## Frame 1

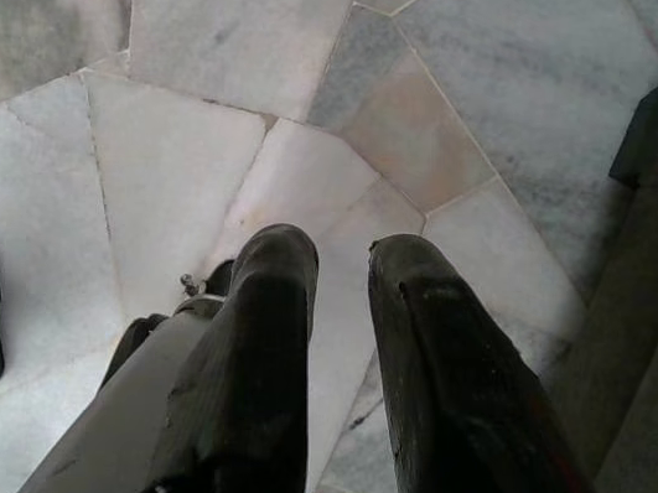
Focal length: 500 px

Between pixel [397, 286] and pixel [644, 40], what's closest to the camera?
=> Pixel [397, 286]
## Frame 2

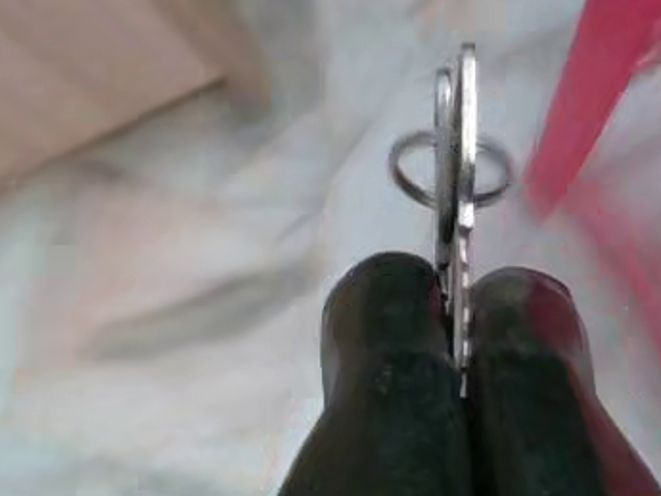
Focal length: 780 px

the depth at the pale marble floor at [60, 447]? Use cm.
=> Approx. 81.1 centimeters
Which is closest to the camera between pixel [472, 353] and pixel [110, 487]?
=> Pixel [472, 353]
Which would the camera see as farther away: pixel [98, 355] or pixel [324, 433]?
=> Pixel [98, 355]
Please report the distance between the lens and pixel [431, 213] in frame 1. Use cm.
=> Approx. 66.1 centimeters
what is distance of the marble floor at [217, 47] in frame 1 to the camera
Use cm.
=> Approx. 60.1 centimeters
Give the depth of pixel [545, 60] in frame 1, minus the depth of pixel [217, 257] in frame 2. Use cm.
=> -14.8 centimeters
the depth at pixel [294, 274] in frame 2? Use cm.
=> Approx. 77.8 centimeters
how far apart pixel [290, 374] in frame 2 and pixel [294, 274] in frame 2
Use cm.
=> Approx. 9.9 centimeters
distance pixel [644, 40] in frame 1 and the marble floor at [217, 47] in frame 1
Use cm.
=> Approx. 57.3 centimeters
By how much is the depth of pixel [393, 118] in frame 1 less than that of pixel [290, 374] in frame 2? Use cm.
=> 11.4 centimeters
